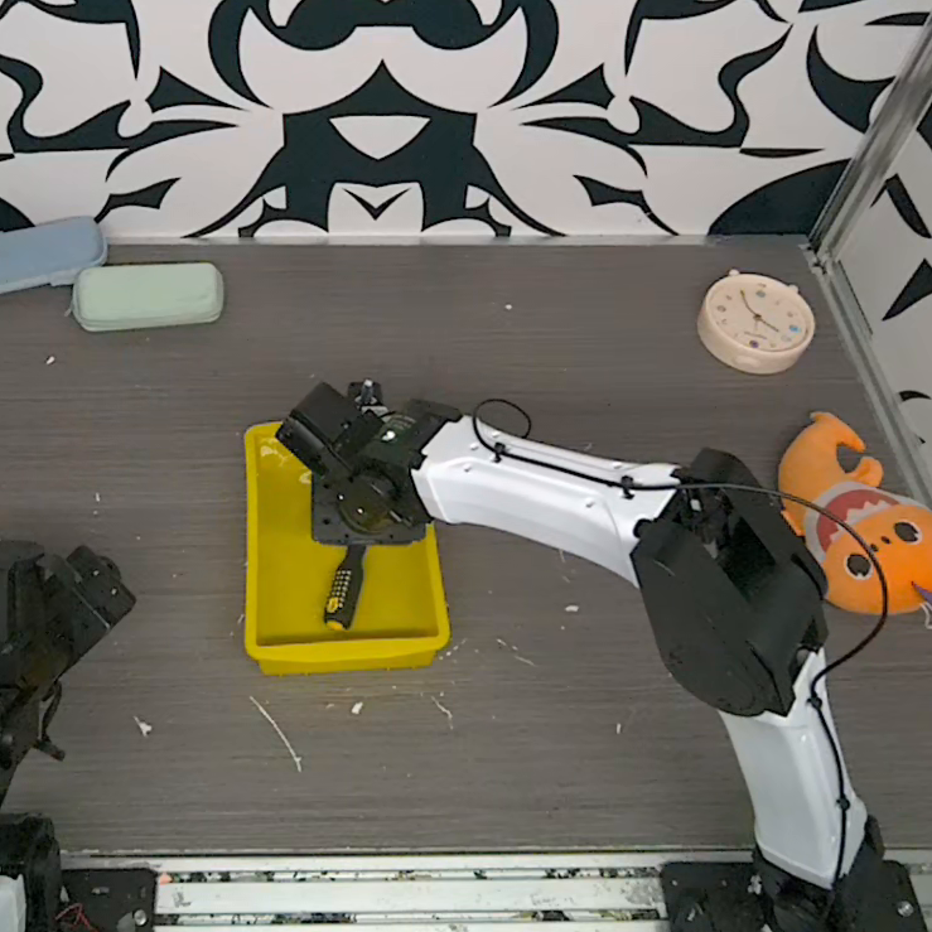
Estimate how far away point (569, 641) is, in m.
0.91
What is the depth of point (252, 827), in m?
0.81
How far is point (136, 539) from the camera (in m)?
0.97
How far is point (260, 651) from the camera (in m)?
0.83
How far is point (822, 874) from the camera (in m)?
0.63
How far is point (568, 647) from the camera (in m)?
0.91
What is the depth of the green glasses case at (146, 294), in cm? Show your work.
Real size ≈ 19.1 cm
Edges: (67, 301), (226, 288)
Apparent size = √((226 − 67)² + (301 − 288)²) = 160 px
Focal length ≈ 960 px
Distance from the camera = focal length × real size ÷ apparent size = 960 × 19.1 ÷ 160 = 114.6 cm
